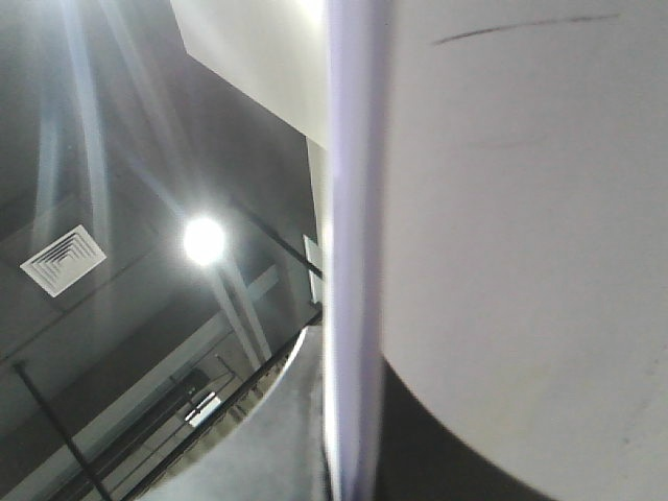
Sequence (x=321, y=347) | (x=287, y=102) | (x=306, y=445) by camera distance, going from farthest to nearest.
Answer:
(x=287, y=102) → (x=321, y=347) → (x=306, y=445)

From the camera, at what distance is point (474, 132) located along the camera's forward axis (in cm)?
27.4

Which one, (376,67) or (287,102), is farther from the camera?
(287,102)

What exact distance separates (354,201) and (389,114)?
207 millimetres

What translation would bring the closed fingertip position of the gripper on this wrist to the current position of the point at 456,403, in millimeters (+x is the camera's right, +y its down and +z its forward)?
(71, 68, 179)

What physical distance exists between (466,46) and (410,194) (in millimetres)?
84

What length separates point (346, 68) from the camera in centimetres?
7.3

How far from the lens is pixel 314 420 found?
7.8 centimetres

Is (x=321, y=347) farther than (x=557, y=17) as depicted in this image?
No

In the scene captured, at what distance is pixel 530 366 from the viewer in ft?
0.978

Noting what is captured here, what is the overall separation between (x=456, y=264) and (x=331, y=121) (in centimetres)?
24.0

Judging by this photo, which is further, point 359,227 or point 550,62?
point 550,62

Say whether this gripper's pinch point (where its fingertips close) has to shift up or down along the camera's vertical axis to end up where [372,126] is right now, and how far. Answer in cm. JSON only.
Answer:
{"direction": "up", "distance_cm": 8.3}

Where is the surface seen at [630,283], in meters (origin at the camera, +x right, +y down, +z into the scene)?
(0.163, 0.027, 0.286)

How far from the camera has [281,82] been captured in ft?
6.699

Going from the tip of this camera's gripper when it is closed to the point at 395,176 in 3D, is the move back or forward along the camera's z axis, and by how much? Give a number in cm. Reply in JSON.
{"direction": "forward", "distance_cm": 17.3}

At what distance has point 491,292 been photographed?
0.298m

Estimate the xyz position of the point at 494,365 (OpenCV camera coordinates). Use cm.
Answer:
(9.2, 7.5, 29.6)

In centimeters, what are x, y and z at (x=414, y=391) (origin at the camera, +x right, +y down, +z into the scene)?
(4.1, 7.9, 25.9)

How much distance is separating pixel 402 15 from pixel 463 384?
204mm

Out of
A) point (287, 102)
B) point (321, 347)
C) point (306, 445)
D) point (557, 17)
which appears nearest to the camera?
point (306, 445)

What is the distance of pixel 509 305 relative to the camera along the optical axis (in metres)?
0.297

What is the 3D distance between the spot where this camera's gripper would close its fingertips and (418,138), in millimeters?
188

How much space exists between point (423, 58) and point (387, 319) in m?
0.141

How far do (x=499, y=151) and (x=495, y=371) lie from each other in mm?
124

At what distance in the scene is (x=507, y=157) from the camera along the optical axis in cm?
27.5

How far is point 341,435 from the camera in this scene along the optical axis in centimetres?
9.9
